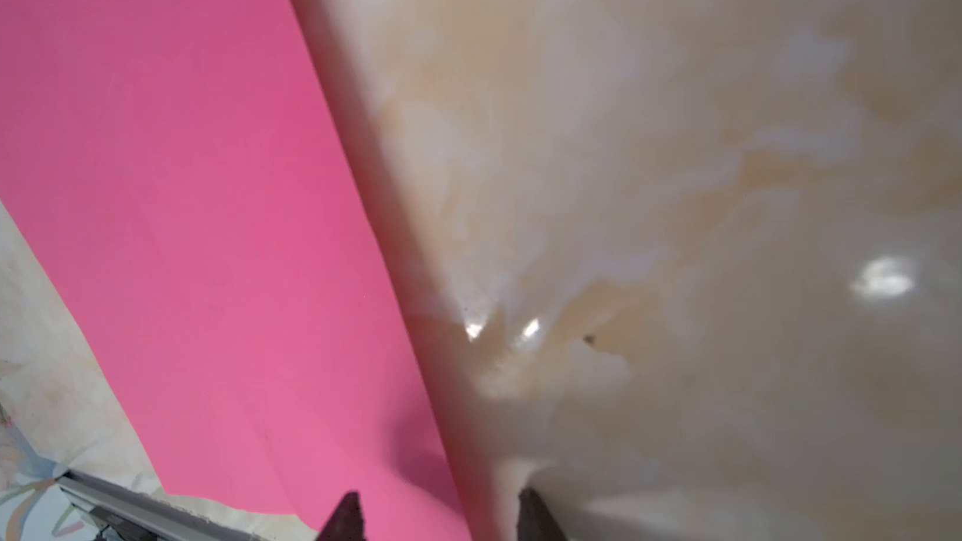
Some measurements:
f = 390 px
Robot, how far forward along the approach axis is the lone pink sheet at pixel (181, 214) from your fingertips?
0.047 m

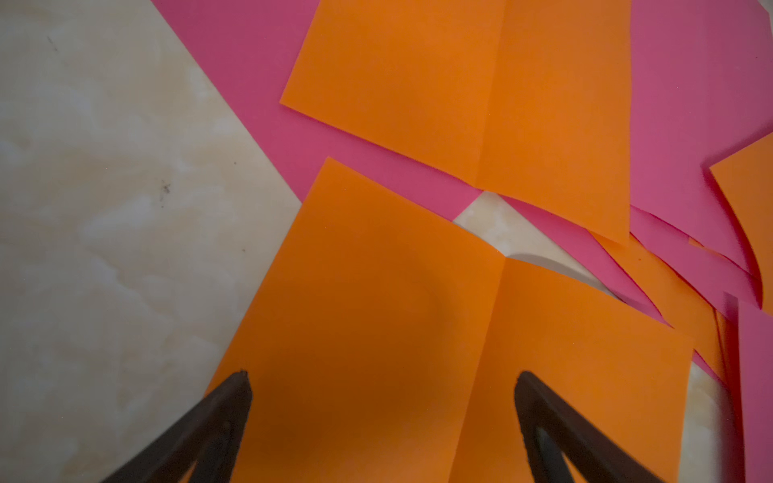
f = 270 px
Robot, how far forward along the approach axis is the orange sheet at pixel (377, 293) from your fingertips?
0.030 m

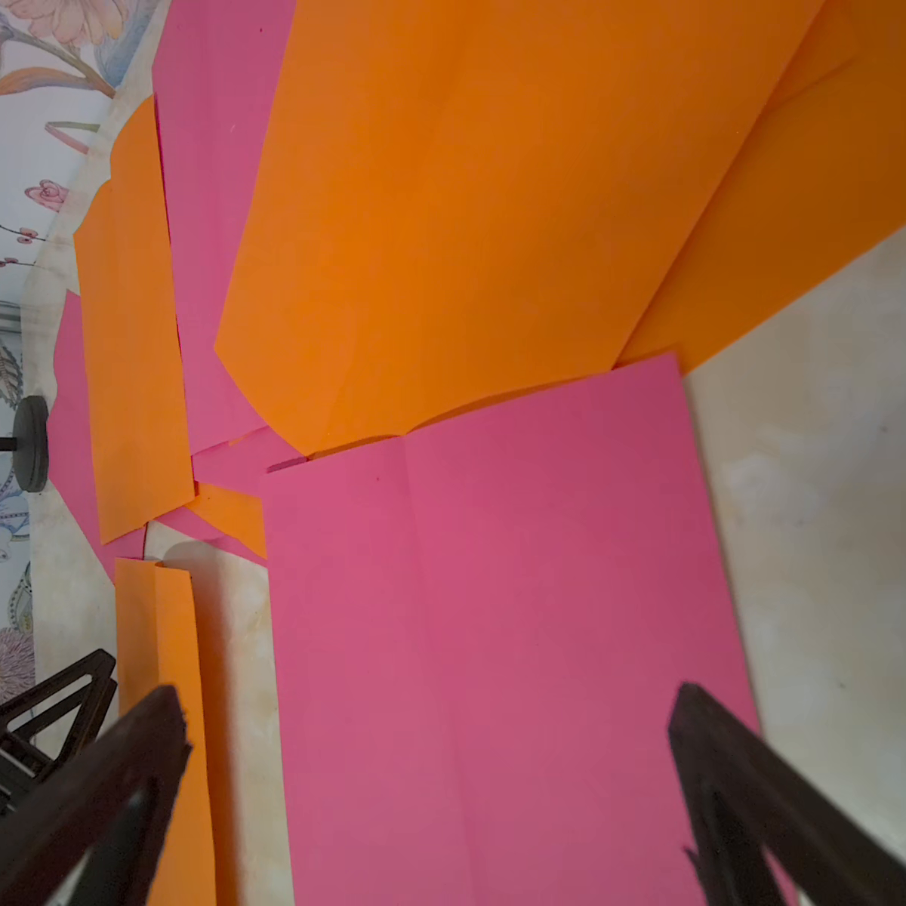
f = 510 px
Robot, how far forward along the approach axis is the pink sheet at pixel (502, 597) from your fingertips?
0.074 m

